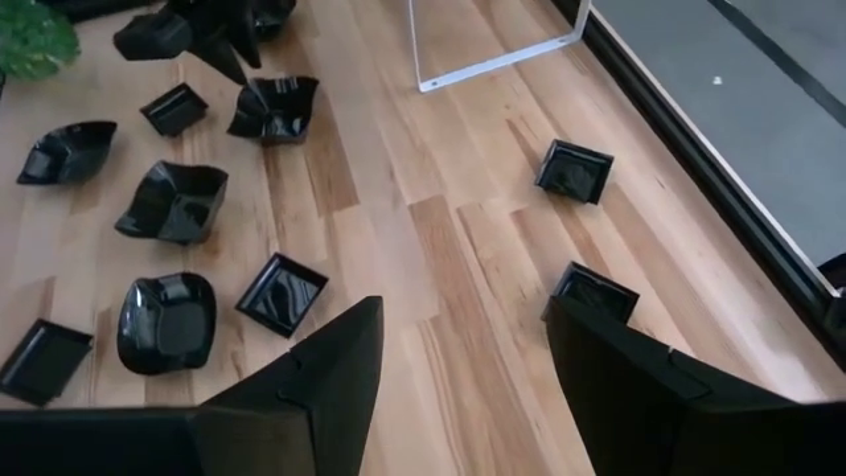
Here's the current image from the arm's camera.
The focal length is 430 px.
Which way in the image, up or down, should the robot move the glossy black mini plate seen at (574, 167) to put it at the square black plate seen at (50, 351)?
Down
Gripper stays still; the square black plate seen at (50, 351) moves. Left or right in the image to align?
Right
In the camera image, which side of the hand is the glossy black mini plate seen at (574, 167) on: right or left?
Right
